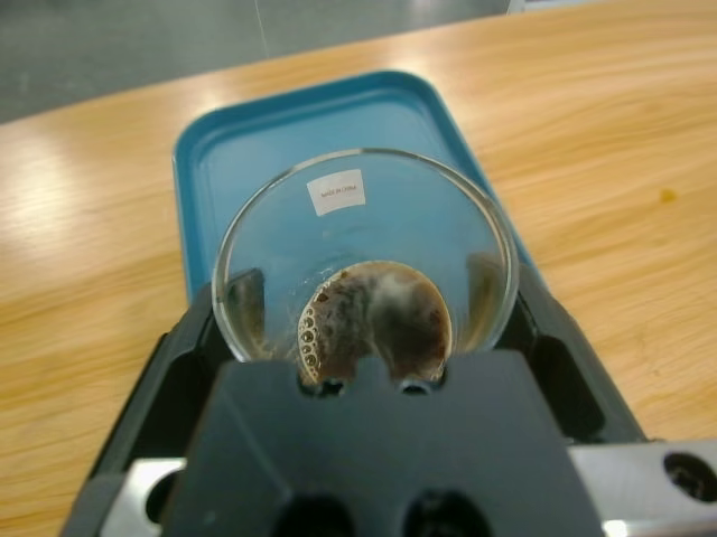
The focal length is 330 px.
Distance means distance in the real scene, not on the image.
point (625, 226) distance from point (515, 46) = 16.3 centimeters
point (543, 161) z distance from camera = 20.6 centimeters
farther target (point (126, 424), point (515, 46)) = point (515, 46)
depth separation point (28, 130) to point (444, 22) = 122.4 centimeters
point (36, 141) camera range = 23.0 centimeters
